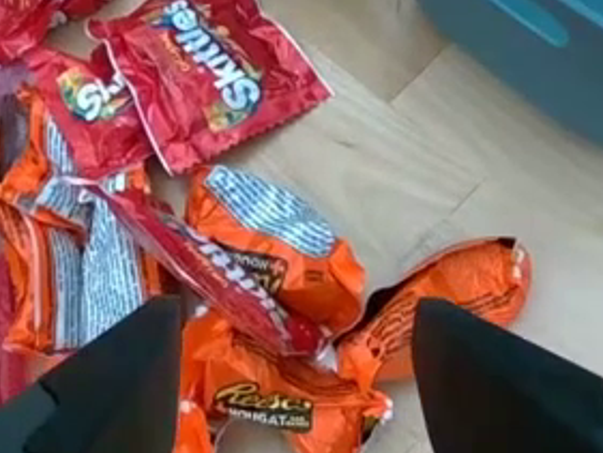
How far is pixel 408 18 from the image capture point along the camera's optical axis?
0.923ft

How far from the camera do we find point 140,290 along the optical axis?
0.23 meters

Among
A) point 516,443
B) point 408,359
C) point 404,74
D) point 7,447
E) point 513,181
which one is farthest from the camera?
point 404,74

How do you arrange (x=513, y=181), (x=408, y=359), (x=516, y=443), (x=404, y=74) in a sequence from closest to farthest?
(x=516, y=443) < (x=408, y=359) < (x=513, y=181) < (x=404, y=74)

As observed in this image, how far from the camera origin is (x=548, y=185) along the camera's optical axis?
24.9cm

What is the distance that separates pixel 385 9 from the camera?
0.28 m

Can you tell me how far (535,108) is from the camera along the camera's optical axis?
0.853 feet

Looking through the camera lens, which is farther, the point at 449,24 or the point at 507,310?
the point at 449,24

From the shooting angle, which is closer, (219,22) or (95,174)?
(95,174)

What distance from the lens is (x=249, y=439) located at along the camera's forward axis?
0.23m

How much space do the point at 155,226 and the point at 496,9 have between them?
124 millimetres

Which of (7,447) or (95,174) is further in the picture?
(95,174)

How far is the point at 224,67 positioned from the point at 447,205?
0.323ft

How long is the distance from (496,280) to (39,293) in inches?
6.01

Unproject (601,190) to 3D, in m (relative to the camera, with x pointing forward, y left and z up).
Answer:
(0.247, -0.102, 0.013)

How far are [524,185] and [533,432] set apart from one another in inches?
7.36

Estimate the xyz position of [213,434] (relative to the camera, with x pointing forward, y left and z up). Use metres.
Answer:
(0.214, 0.028, -0.064)

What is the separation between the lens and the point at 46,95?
26.3 centimetres

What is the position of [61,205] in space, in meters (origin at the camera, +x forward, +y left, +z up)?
(0.247, 0.088, 0.008)

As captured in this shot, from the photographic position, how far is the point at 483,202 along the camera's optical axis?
250mm

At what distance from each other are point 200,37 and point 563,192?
0.15 m

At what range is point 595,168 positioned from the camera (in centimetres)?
25.0

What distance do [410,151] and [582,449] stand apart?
0.20 meters
